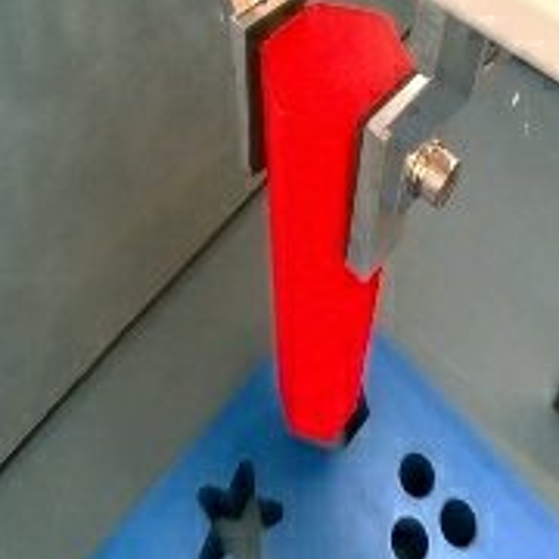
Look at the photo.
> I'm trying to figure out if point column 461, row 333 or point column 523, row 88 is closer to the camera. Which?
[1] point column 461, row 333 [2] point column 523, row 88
1
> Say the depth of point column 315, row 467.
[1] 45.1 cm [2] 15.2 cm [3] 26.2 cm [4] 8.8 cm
3
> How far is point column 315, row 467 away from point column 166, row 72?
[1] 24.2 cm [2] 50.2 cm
1
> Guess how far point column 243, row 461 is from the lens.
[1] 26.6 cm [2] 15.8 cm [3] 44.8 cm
1
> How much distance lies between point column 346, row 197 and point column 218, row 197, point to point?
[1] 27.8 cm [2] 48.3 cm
1
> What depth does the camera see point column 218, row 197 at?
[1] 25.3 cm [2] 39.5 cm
2
